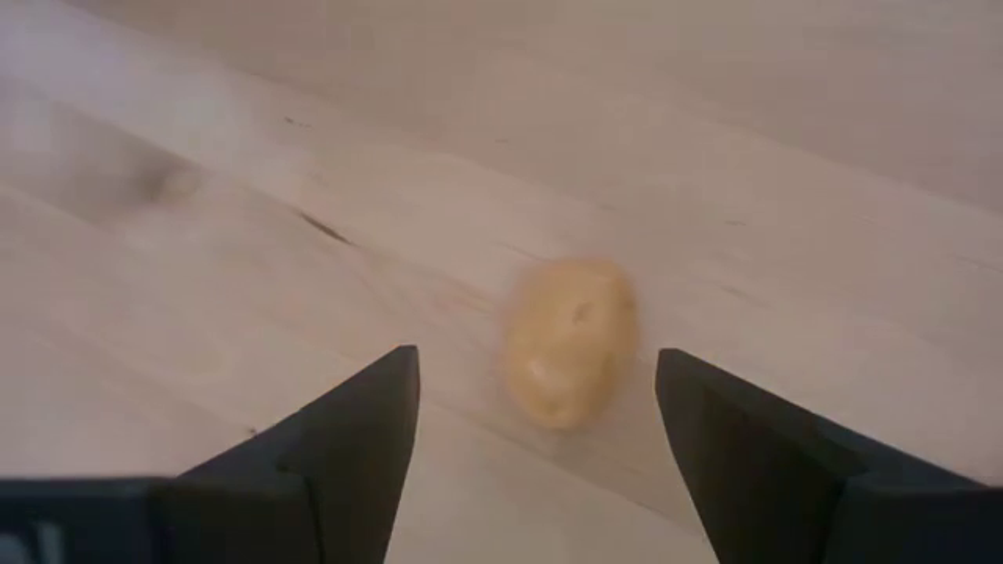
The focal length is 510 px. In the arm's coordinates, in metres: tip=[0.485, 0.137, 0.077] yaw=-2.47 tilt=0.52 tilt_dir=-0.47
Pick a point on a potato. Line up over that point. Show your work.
Potato: pixel (568, 343)
Where the gripper would land: (575, 358)
Offset right in the picture ~ -0.002 m
Offset up in the picture ~ 0.004 m
Picture right, in the arm's axes = (cos(yaw), sin(yaw)) = (cos(-2.47), sin(-2.47)) = (-0.783, -0.622)
Picture up, in the arm's axes = (-sin(yaw), cos(yaw)) = (0.622, -0.783)
Move = offset right * picture right + offset up * picture up = -0.002 * (-0.783, -0.622) + 0.004 * (0.622, -0.783) = (0.004, -0.002) m
New position = tip + move = (0.485, 0.137) + (0.004, -0.002) = (0.489, 0.135) m
Length of the move = sqrt(0.004**2 + (-0.002)**2) = 0.004 m
Lined up before the move (within 0.02 m)? 0.004 < 0.02, so yes
